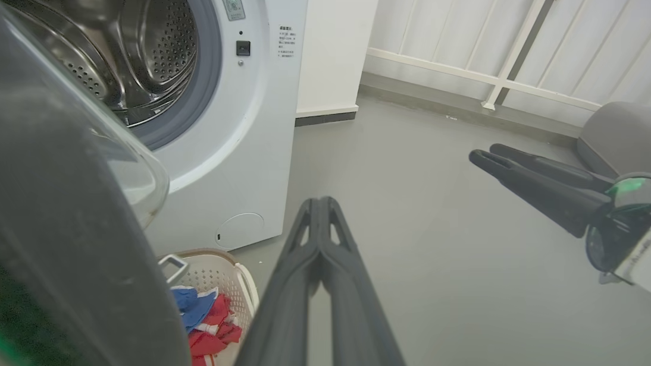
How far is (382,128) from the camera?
4.698 feet

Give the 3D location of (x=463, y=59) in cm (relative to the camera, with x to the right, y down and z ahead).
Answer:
(81.6, -73.7, 169.7)

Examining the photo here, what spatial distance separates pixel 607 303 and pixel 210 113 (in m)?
1.119

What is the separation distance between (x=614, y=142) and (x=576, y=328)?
987 mm

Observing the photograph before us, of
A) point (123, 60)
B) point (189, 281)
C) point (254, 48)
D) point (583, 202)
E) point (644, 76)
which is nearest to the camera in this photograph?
point (583, 202)

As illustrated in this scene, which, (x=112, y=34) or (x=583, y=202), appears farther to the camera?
(x=112, y=34)

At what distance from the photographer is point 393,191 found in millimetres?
1034

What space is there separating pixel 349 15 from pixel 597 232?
115.7cm

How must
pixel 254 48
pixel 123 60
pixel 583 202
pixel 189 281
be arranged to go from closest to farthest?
pixel 583 202 < pixel 254 48 < pixel 189 281 < pixel 123 60

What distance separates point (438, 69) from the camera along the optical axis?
69.55 inches

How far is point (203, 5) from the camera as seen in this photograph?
0.396m

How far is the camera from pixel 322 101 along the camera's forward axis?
4.294 ft

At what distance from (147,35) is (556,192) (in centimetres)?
84.6

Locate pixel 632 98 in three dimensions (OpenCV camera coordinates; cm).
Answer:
(168.4, -46.8, 148.2)

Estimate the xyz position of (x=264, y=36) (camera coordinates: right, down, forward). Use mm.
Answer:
(-95, -226, 450)

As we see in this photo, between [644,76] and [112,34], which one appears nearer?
[112,34]

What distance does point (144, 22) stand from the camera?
2.207 feet

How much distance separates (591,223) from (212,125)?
50.8 centimetres

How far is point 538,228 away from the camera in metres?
0.975

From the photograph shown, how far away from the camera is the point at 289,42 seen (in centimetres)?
46.5

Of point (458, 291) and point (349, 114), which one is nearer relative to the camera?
point (458, 291)

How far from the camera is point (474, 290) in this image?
0.742m

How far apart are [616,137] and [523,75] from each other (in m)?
0.621
